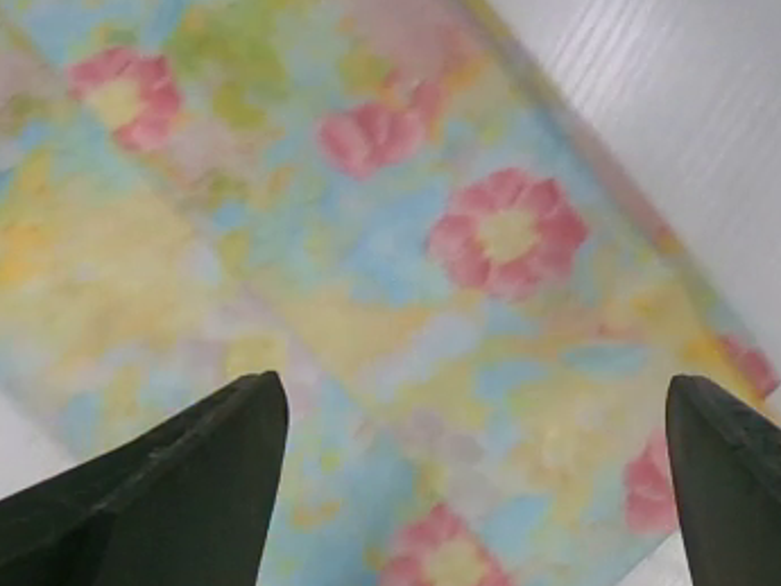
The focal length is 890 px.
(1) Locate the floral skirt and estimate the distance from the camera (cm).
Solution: (x=347, y=191), 32.2 cm
